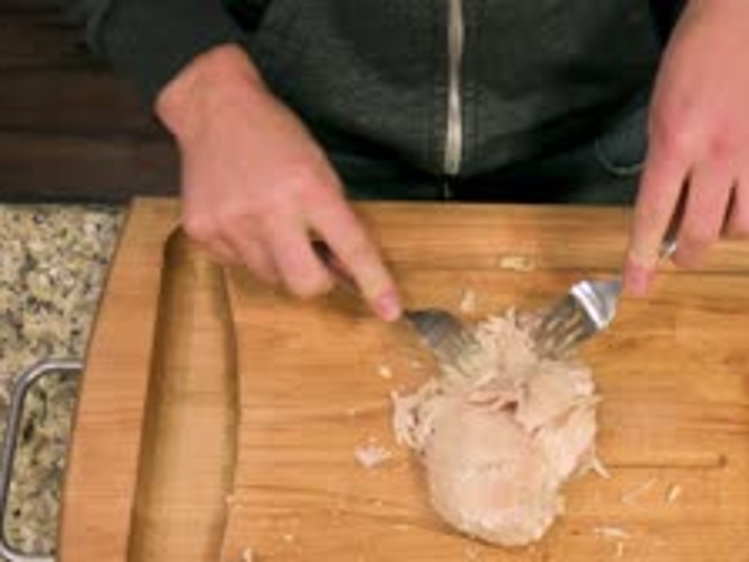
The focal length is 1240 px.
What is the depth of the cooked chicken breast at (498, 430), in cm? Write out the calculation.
Endpoints: (430, 507), (585, 366)
Physical span ≈ 18.1 cm
Span in the image = √((585 - 430)² + (507 - 366)²) = 210 px
Distance = focal length × physical span / span in the image = 1240 × 18.1 / 210 = 106.9 cm
